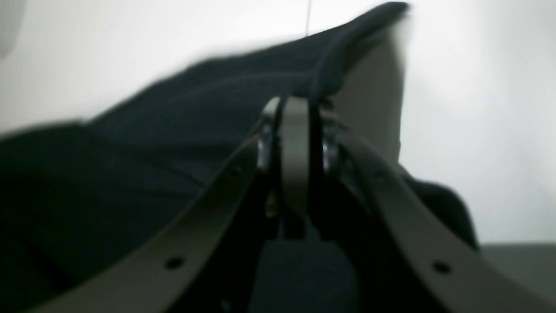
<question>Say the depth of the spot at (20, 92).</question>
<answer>45.6cm</answer>
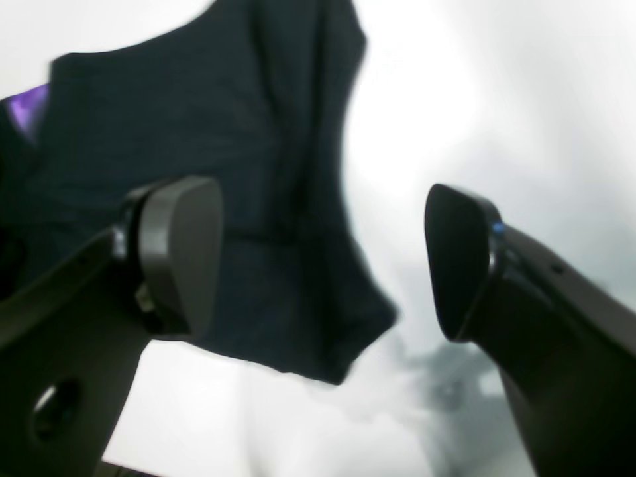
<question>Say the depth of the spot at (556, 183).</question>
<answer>15.5cm</answer>
